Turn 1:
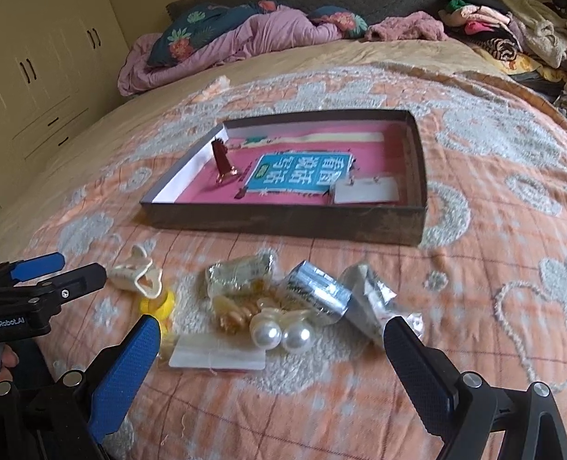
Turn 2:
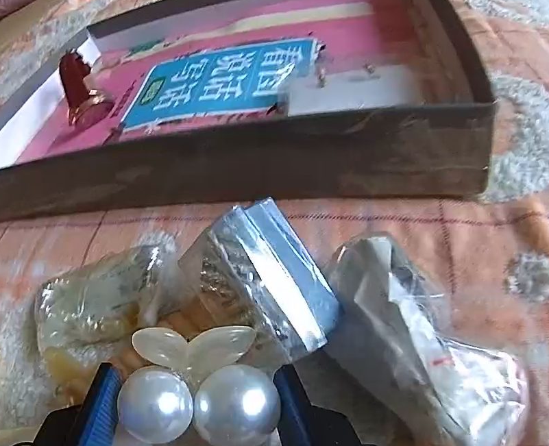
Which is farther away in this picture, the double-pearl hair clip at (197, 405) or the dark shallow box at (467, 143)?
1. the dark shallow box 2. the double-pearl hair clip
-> 1
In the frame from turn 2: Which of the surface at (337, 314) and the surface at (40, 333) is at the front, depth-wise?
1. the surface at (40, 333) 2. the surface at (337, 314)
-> 2
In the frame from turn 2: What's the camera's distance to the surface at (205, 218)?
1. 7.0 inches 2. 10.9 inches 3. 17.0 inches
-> 1
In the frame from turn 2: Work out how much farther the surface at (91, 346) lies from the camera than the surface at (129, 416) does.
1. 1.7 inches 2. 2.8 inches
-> 1
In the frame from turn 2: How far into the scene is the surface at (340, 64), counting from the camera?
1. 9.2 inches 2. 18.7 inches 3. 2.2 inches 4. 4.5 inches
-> 1
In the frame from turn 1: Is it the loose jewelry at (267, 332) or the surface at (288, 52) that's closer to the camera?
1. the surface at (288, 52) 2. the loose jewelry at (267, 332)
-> 2
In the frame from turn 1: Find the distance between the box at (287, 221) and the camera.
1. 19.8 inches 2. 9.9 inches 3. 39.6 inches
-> 2
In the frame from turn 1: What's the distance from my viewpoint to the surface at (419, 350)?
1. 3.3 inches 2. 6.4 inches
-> 1
